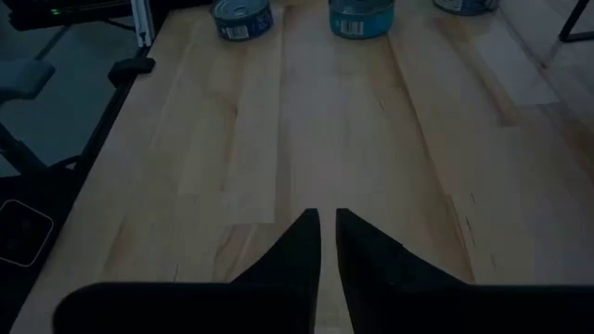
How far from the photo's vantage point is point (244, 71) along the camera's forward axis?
377 millimetres

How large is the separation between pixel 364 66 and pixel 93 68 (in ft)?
1.27

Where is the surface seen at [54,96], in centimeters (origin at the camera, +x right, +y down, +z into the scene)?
(-33.7, -9.8, 40.9)

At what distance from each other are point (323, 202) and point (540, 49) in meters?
0.31

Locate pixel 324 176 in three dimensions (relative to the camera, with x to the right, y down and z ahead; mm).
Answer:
(22, 7, 267)

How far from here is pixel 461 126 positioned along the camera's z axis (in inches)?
11.10

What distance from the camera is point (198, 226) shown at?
0.25 m

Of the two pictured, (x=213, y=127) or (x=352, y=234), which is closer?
(x=352, y=234)

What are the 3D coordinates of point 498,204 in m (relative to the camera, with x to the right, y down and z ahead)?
(0.155, 0.028, 0.231)

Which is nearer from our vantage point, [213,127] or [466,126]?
[466,126]

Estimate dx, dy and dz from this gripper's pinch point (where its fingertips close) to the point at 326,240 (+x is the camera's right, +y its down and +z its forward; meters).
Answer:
(0.010, 0.037, 0.122)

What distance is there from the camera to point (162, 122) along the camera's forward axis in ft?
1.10

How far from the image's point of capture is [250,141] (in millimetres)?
304

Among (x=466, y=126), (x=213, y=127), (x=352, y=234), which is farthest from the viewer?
(x=213, y=127)

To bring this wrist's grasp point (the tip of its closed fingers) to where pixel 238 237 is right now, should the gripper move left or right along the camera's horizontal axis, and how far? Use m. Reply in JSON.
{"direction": "left", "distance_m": 0.060}

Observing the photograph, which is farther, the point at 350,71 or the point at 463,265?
the point at 350,71

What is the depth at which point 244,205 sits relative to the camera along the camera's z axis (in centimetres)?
25.9

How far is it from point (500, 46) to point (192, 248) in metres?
0.39

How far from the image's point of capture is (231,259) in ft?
0.76

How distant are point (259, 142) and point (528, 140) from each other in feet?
0.81

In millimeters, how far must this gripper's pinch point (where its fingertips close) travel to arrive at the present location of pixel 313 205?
142

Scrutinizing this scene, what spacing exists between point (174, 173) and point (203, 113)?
0.08m

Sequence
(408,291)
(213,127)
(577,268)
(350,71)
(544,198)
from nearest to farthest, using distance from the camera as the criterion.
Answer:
(408,291) → (577,268) → (544,198) → (213,127) → (350,71)

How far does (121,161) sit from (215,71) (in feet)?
0.52

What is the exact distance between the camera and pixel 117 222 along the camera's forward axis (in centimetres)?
26.4

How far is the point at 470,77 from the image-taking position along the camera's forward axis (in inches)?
12.62

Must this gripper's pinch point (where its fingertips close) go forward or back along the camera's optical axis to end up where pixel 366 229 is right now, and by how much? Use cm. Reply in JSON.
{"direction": "back", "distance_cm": 2.4}
